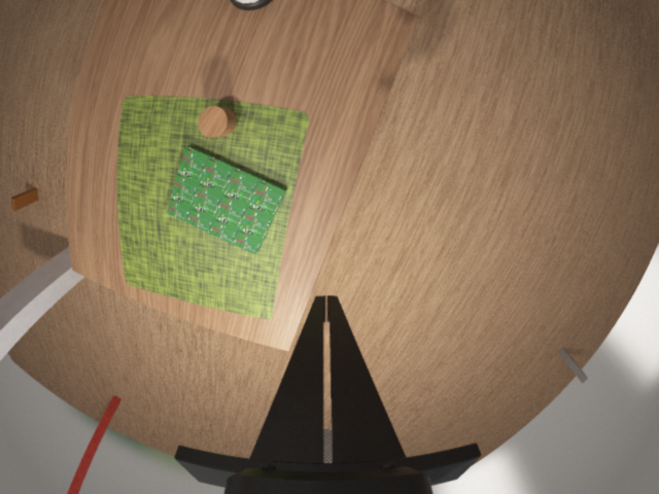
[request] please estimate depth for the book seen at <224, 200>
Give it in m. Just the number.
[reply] 0.458
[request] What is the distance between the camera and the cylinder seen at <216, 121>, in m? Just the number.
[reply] 0.367
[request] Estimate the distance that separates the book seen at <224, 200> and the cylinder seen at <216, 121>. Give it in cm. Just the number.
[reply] 14.4
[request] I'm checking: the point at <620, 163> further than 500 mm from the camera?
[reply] yes
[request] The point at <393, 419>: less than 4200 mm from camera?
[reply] yes
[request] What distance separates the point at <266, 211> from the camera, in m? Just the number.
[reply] 0.470
